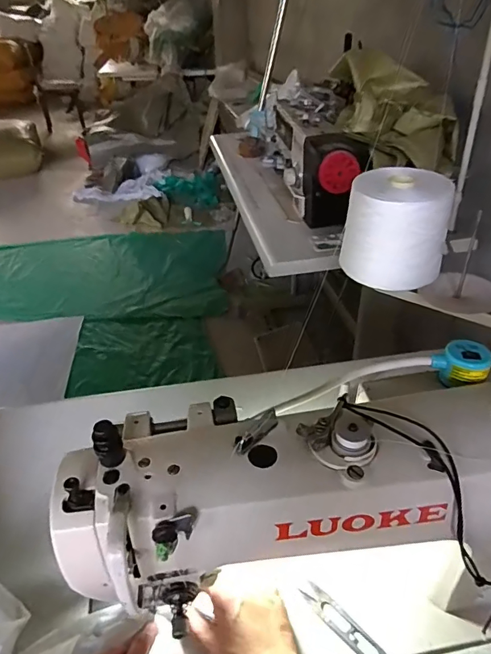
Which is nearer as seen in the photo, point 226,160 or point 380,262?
point 380,262

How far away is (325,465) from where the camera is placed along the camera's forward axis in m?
0.314

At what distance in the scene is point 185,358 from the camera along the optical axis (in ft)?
6.404

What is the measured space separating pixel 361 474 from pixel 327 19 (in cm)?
261.9

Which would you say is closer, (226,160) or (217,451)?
(217,451)

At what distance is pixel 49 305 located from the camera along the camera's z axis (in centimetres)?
232.0

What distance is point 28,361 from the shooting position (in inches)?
79.66

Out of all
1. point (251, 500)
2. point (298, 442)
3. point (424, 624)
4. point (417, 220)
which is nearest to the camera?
point (251, 500)

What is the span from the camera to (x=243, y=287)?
2.389 meters

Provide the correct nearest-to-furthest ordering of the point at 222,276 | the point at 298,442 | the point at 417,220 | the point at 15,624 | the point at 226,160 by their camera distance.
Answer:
1. the point at 298,442
2. the point at 15,624
3. the point at 417,220
4. the point at 226,160
5. the point at 222,276

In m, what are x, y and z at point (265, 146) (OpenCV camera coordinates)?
(0.078, -0.688, 1.721)

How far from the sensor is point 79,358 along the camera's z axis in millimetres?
1915

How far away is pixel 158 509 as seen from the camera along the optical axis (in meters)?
0.293

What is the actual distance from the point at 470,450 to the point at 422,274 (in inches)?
18.63

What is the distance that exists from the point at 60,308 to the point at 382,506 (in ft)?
7.399

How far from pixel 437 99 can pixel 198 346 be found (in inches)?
51.60

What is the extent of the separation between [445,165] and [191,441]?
1003 mm

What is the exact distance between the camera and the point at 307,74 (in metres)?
2.494

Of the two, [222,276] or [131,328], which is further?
[222,276]

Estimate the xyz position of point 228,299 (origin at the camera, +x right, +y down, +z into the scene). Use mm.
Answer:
(-89, -140, 2323)

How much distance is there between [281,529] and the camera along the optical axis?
31.0cm

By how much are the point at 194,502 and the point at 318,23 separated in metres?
2.681

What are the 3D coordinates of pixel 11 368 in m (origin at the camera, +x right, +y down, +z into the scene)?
(-1.054, 0.188, 2.013)
